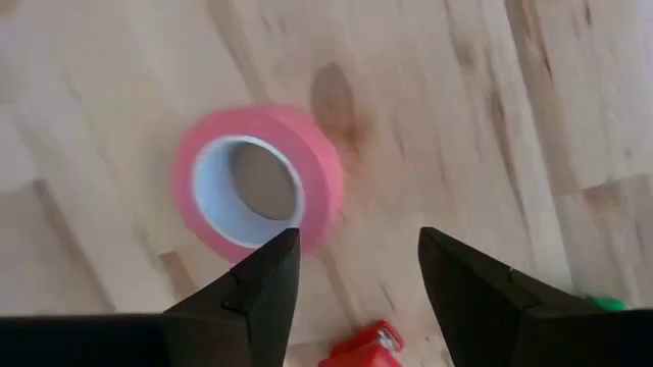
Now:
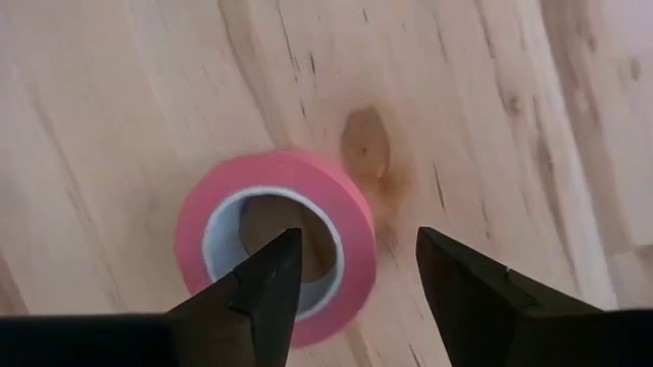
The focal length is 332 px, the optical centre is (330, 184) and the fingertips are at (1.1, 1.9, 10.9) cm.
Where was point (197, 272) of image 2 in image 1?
[189, 208]
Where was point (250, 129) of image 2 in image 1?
[232, 87]
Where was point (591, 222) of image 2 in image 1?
[540, 168]
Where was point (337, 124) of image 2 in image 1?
[306, 80]
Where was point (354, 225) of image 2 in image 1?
[314, 175]
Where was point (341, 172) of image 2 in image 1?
[310, 123]
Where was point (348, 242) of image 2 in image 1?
[308, 188]
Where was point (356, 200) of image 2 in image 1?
[317, 154]
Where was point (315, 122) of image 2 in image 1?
[287, 79]
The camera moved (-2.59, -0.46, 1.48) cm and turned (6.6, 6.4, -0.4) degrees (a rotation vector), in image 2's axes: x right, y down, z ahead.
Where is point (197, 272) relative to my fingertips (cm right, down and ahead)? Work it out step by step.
In image 1: (189, 208)
Lens distortion: small
Corrected for the turn = (189, 208) rotated by (-6.6, -6.4, 0.4) degrees = (140, 248)
Disparity in x = 140 − 197 = -57 px
Pixels from centre = 140 − 330 = -190 px
Depth = (focal length × move right − pixels from centre × move ahead) / disparity = (332 × (-2.59) − (-190) × 1.48) / (-57) = (-859.88 − (-281.2)) / (-57) = -578.68 / (-57) = 10.2 cm
Right of the camera = (x − centre x) × depth / focal length = (197 − 330) × 10.2 / 332 = -4.1 cm
Down from the camera = (y − centre y) × depth / focal length = (272 − 184) × 10.2 / 332 = 2.7 cm
From the fingertips = (right, down, depth) − fingertips = (-4.1, 2.7, 10.2) − (1.1, 1.9, 10.9) = (-5.2, 0.8, -0.7) cm
Would the fingertips close on that exact spot? no
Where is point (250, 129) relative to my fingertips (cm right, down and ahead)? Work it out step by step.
In image 1: (232, 87)
Lens distortion: small
Corrected for the turn = (232, 87) rotated by (-6.6, -6.4, 0.4) degrees = (194, 124)
Disparity in x = 194 − 250 = -56 px
Pixels from centre = 194 − 330 = -136 px
Depth = (focal length × move right − pixels from centre × move ahead) / disparity = (332 × (-2.59) − (-136) × 1.48) / (-56) = (-859.88 − (-201.28)) / (-56) = -658.6 / (-56) = 11.8 cm
Right of the camera = (x − centre x) × depth / focal length = (250 − 330) × 11.8 / 332 = -2.8 cm
Down from the camera = (y − centre y) × depth / focal length = (129 − 184) × 11.8 / 332 = -2.0 cm
From the fingertips = (right, down, depth) − fingertips = (-2.8, -2.0, 11.8) − (1.1, 1.9, 10.9) = (-3.9, -3.9, 0.9) cm
Would the fingertips close on that exact spot? no
